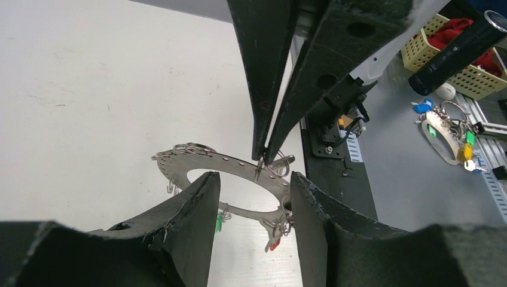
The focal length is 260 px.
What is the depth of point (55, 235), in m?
0.03
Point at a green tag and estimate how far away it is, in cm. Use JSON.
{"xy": [470, 137], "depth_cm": 64.6}
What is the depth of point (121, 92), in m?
0.44
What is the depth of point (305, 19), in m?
0.08
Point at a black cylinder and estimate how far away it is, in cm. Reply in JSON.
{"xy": [485, 33], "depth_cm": 54.0}
